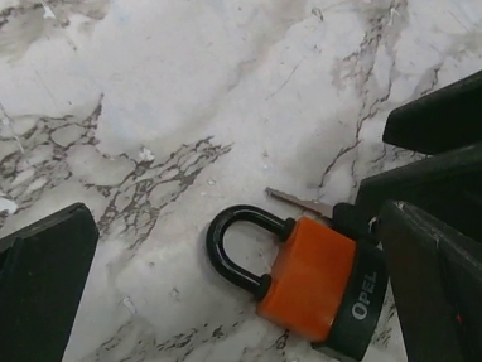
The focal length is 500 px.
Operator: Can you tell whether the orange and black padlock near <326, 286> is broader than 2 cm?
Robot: yes
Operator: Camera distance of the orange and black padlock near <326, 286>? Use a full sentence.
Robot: The depth of the orange and black padlock near <326, 286> is 18.6 cm.
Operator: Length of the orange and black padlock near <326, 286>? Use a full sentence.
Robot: The maximum extent of the orange and black padlock near <326, 286> is roughly 7.0 cm.
